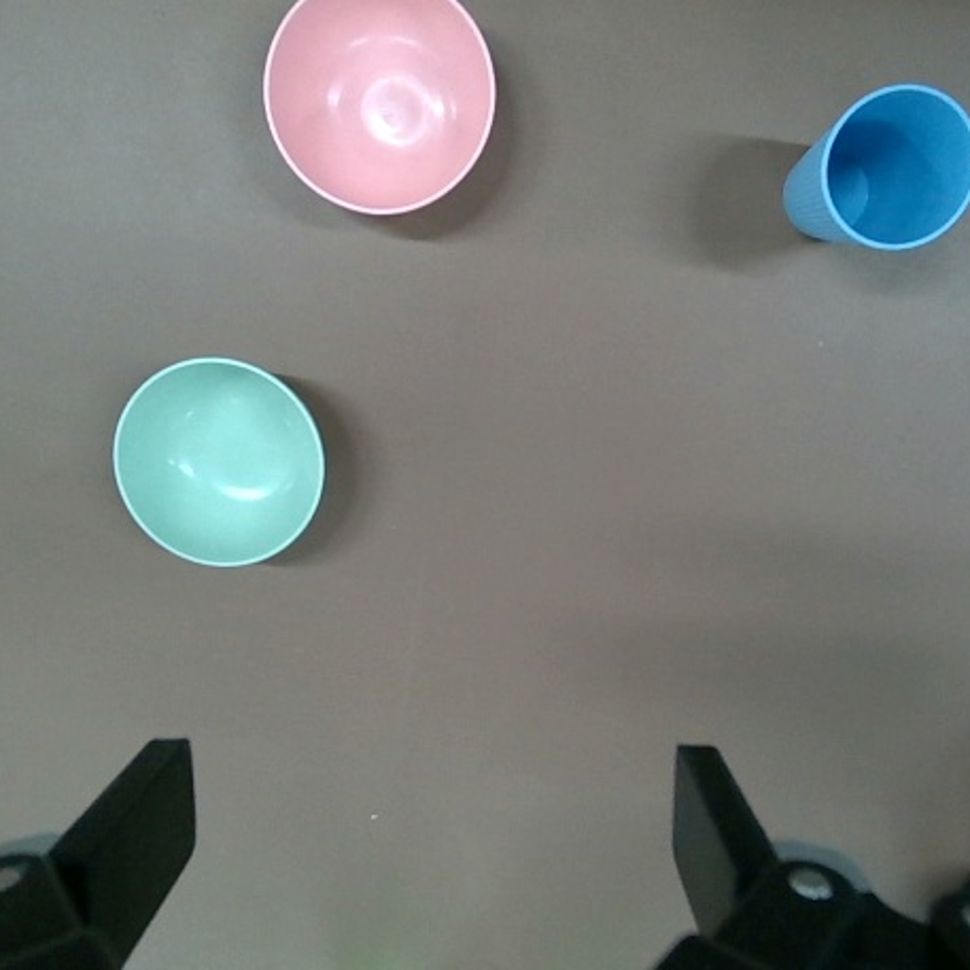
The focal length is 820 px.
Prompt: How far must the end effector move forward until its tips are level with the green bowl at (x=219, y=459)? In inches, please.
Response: 16.2

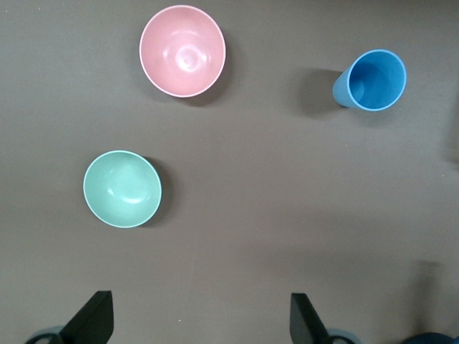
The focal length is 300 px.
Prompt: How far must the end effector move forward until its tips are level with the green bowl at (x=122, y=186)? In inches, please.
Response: 16.0

